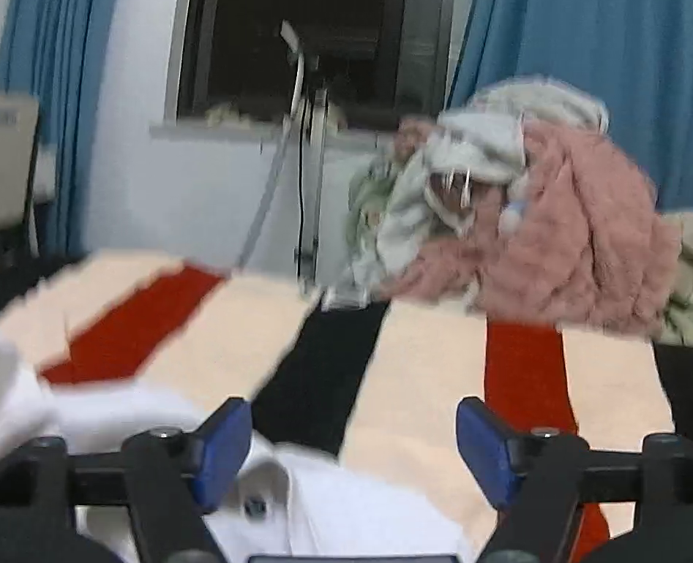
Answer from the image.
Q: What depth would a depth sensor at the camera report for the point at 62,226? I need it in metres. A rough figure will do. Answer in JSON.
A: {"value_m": 1.8}
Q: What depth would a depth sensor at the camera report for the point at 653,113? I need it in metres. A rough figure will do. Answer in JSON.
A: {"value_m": 1.5}
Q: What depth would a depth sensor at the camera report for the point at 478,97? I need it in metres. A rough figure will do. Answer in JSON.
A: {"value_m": 1.4}
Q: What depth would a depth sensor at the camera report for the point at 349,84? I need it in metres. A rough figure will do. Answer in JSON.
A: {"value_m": 1.8}
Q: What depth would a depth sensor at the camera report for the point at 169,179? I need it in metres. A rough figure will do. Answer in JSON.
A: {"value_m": 1.8}
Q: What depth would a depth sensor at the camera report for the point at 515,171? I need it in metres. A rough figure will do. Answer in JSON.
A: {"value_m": 1.2}
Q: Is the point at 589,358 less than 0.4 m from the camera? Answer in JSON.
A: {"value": false}
